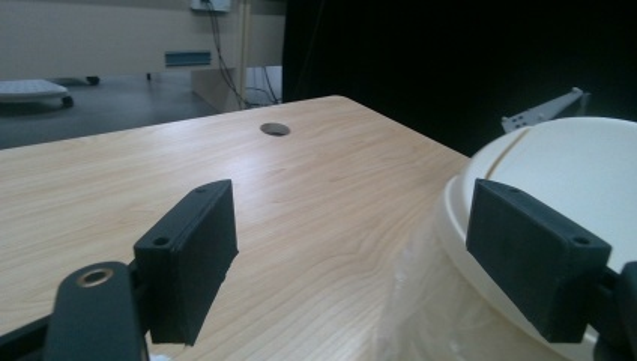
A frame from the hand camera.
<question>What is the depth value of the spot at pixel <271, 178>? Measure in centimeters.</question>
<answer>Roughly 41.4 centimeters.</answer>
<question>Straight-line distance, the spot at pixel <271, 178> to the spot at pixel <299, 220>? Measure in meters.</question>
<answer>It comes to 0.084 meters.</answer>
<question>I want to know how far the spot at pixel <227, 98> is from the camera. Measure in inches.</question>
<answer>Close to 68.4 inches.</answer>
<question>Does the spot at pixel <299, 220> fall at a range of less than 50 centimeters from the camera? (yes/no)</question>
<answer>Yes.</answer>
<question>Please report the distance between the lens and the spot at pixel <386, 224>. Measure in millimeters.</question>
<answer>I'd say 376 millimeters.</answer>
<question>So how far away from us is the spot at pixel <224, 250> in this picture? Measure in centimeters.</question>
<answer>I'd say 9.0 centimeters.</answer>
